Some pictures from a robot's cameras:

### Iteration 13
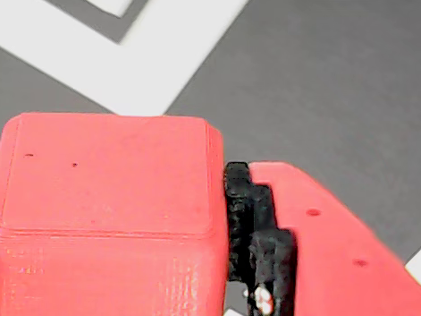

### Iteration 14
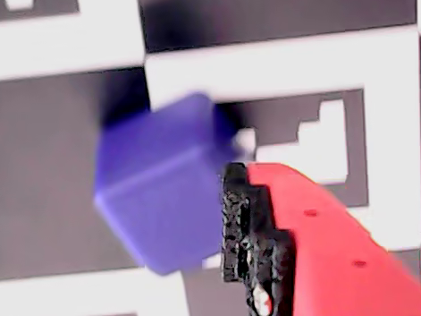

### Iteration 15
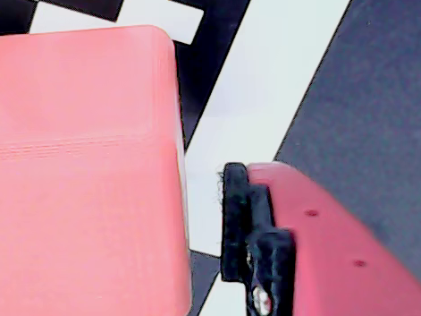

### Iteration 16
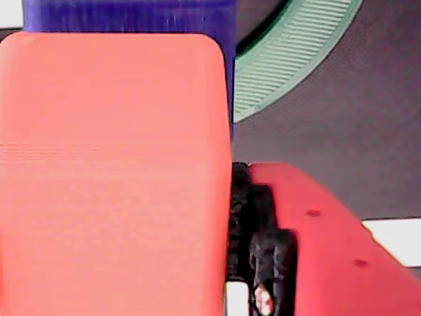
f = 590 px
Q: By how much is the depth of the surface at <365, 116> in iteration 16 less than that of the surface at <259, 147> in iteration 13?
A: 2 centimetres
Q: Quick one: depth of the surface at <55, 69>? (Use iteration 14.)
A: roughly 16 centimetres
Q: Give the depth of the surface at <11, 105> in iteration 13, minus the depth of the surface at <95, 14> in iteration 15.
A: 6 centimetres
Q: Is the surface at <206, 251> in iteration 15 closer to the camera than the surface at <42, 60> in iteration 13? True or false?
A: true
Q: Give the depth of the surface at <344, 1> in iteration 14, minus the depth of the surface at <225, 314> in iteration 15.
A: 4 centimetres
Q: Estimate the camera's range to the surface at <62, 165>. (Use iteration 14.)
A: roughly 17 centimetres
